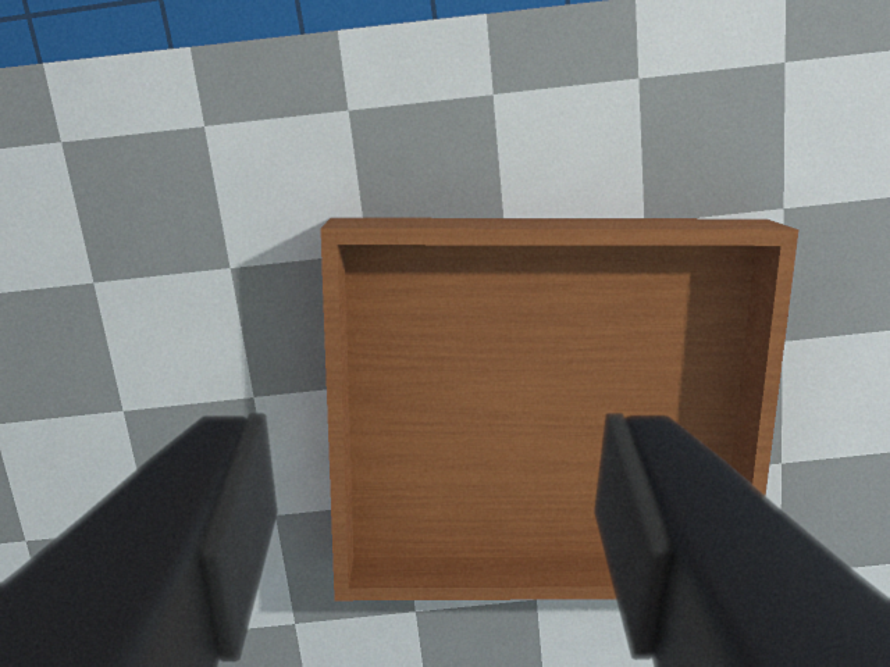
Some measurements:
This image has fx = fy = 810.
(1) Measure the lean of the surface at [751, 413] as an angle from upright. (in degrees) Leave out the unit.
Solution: 0
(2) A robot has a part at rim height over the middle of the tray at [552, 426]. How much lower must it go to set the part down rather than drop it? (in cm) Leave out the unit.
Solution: 1.7
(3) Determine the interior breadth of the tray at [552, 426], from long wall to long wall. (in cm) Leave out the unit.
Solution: 10.1
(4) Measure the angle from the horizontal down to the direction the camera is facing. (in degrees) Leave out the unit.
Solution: 74
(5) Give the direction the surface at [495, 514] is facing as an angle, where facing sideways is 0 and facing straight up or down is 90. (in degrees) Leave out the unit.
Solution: 90
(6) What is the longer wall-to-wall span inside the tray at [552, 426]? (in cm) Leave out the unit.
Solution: 11.5
